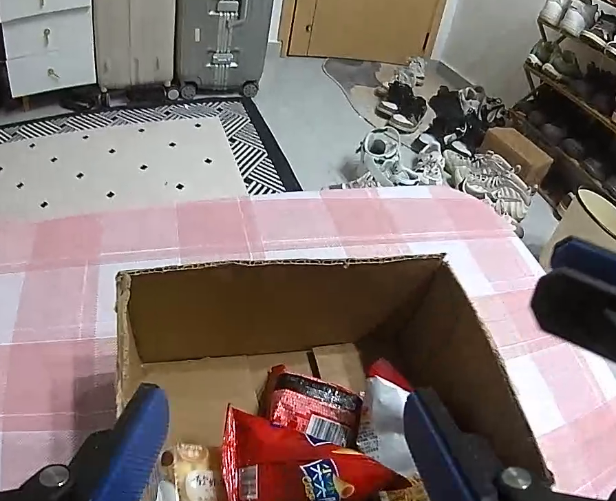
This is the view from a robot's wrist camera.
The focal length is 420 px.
<question>What's the camera depth reading for the wrapped bun at (195, 491)? Answer in a sentence.</question>
<answer>The distance from the camera to the wrapped bun at (195, 491) comes out to 8.9in.</answer>
<question>How far away from the viewer does the spot at pixel (60, 303) sit? Answer in a sentence.</question>
<answer>Looking through the camera, the spot at pixel (60, 303) is about 13.3in away.</answer>
<question>What's the distance from my viewpoint to the dotted rug at (23, 174)? Answer in a sentence.</question>
<answer>The dotted rug at (23, 174) lies at roughly 51.4in from the camera.</answer>
<question>which one is more distant the open cardboard box at (188, 304) or the red chip bag at (291, 491)
Answer in a sentence.</question>
<answer>Of the open cardboard box at (188, 304) and the red chip bag at (291, 491), the one sitting further away is the open cardboard box.</answer>
<question>Please tell me the depth of the spot at pixel (149, 335) as seen from the camera. Answer in a sentence.</question>
<answer>By my estimate, the spot at pixel (149, 335) is 11.0in from the camera.</answer>
<question>the spot at pixel (521, 440) vs the dark red packet at (315, 411), which is further away
Answer in a sentence.</question>
<answer>Out of the spot at pixel (521, 440) and the dark red packet at (315, 411), the one further from the camera is the dark red packet at (315, 411).</answer>
